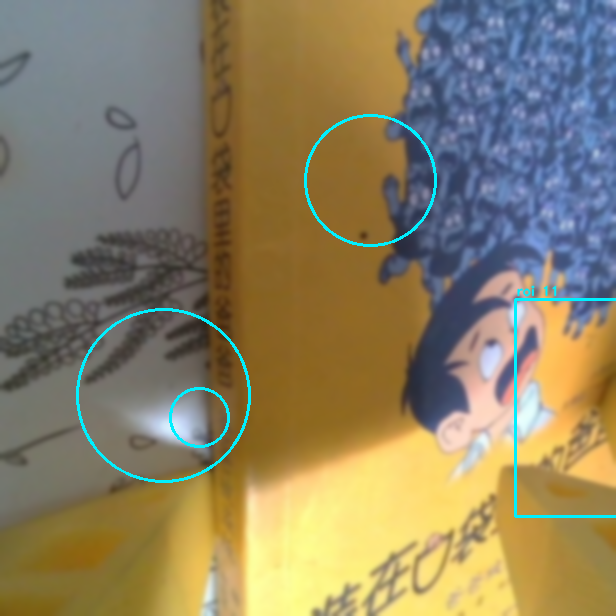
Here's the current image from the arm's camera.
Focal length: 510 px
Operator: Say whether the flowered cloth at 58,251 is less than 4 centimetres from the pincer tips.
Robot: No
